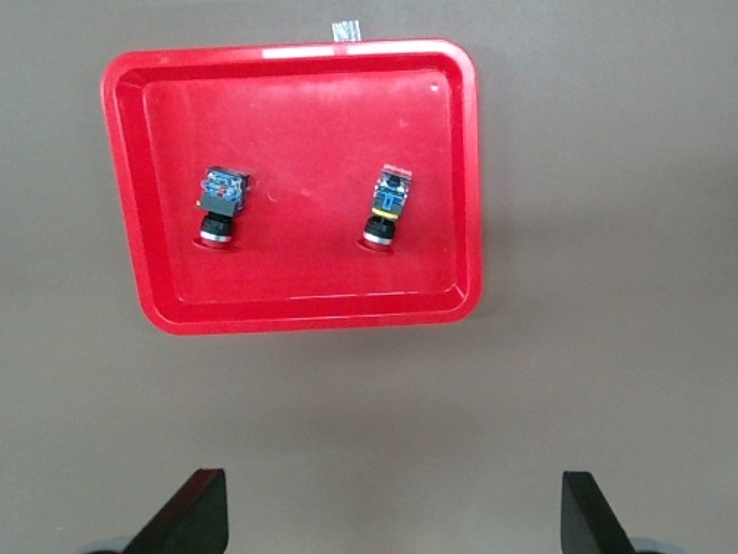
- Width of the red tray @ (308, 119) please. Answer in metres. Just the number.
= 0.331
